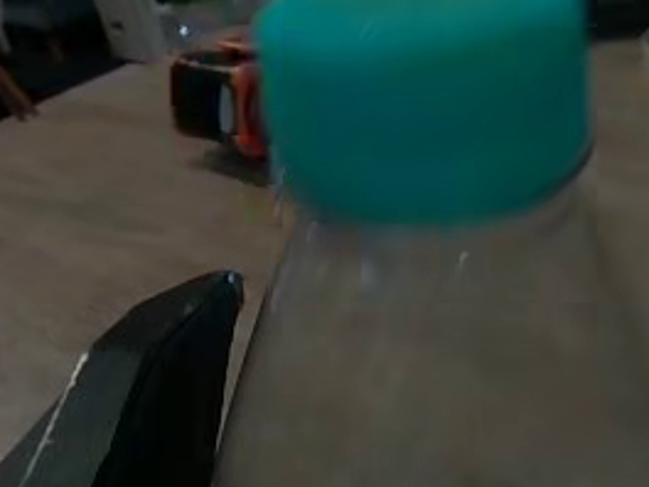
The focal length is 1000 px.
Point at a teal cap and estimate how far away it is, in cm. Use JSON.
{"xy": [426, 87], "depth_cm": 7.2}
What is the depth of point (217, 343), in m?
0.096
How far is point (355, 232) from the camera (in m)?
0.081
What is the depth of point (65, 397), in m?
0.078
